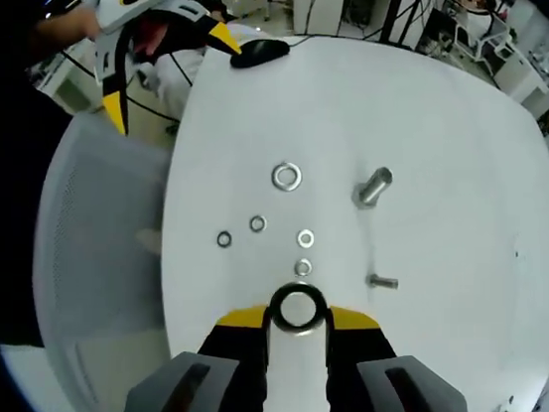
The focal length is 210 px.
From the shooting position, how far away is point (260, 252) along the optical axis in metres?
0.226

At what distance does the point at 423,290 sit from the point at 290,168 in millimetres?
225

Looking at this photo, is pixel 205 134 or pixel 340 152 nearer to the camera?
pixel 340 152

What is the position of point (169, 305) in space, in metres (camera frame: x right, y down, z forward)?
(-0.134, 0.121, 0.218)

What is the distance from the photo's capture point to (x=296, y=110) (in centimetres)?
27.4

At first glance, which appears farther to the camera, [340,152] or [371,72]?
[371,72]

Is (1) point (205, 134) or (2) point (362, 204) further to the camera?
(1) point (205, 134)

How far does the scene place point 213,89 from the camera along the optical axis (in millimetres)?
302

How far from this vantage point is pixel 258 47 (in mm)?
286

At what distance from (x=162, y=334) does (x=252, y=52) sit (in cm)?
44.8

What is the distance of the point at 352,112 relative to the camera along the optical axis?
267mm

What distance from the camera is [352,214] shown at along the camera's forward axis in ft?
0.749

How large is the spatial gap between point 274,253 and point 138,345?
0.784 feet

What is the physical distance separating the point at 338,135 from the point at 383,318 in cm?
23.4

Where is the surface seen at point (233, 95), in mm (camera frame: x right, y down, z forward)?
(-66, -172, 293)

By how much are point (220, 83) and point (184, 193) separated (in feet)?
0.643

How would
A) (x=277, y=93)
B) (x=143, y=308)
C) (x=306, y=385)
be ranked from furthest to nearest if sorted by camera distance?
(x=277, y=93) → (x=143, y=308) → (x=306, y=385)

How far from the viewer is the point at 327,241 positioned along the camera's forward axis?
0.223m

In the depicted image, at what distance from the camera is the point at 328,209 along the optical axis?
9.16 inches

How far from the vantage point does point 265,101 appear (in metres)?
0.283

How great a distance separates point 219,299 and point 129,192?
7.13 inches

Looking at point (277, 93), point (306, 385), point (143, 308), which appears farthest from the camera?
point (277, 93)

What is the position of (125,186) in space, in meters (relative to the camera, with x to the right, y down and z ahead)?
(-0.197, -0.029, 0.228)
